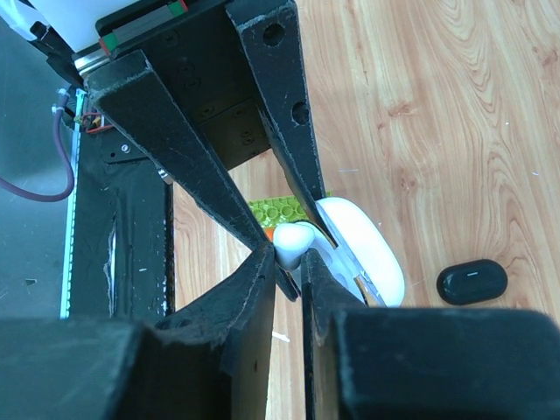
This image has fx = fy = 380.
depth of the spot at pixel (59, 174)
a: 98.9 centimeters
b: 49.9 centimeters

b

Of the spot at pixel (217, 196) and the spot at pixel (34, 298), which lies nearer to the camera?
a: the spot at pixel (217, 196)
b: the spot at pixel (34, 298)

a

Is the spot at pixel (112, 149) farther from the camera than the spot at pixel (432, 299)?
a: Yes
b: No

a

